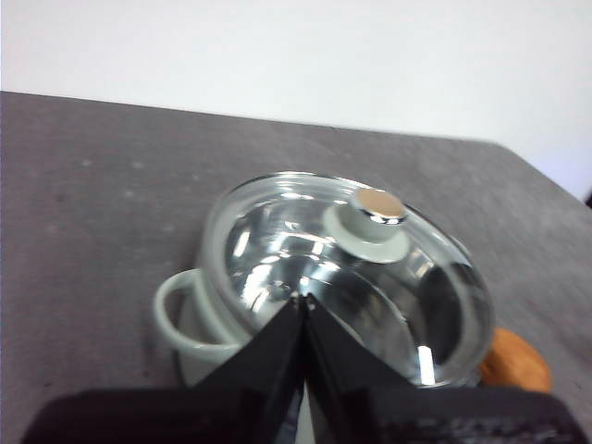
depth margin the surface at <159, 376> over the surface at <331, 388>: 11.0 inches.
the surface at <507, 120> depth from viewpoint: 45.2 inches.
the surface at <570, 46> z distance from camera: 40.9 inches.
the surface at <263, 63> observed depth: 30.7 inches.
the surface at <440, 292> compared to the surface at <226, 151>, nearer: The surface at <440, 292>.
